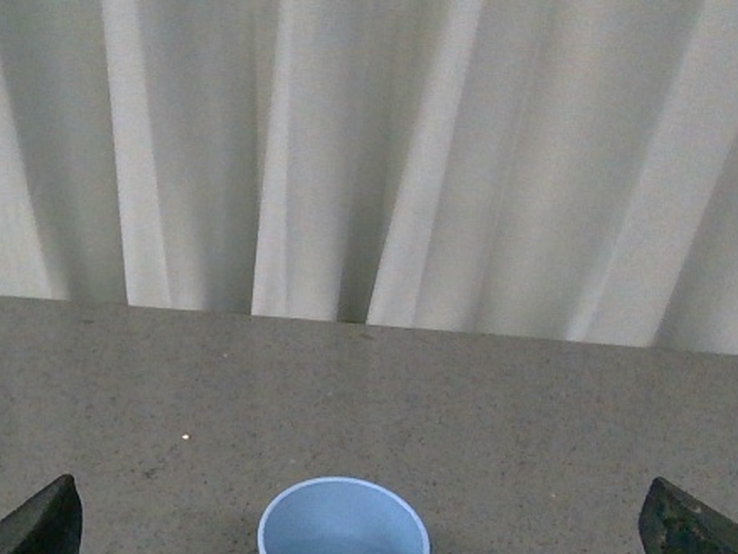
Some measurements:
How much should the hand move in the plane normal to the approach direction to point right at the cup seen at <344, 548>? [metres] right by 0.019 meters and down by 0.199 meters
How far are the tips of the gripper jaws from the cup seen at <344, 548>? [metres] about 0.273 meters
